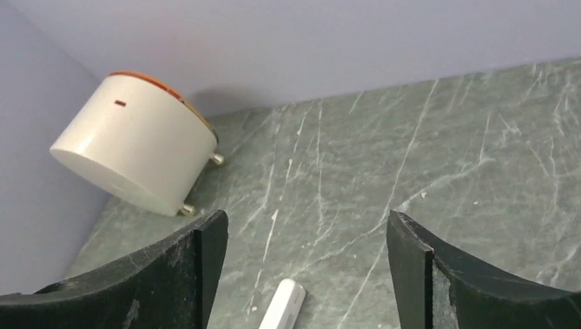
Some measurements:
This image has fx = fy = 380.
> Distance from the surface at <493, 41> to the surface at <465, 240>?
A. 13.6 in B. 20.3 in
A
> Distance from the surface at <241, 211> to the surface at <257, 220>?
A. 6.1 in B. 2.7 in C. 4.1 in D. 1.8 in
D
> Distance from the surface at <174, 127> to the surface at <219, 106>?
A. 20.1 in B. 40.0 in C. 79.6 in D. 10.1 in
D
> Tell me which of the surface at <257, 220> and the surface at <219, 106> is more distant from the lens.
A. the surface at <219, 106> B. the surface at <257, 220>
A
> camera to the surface at <493, 41> longer than camera to the surface at <241, 211>?
A. No B. Yes
A
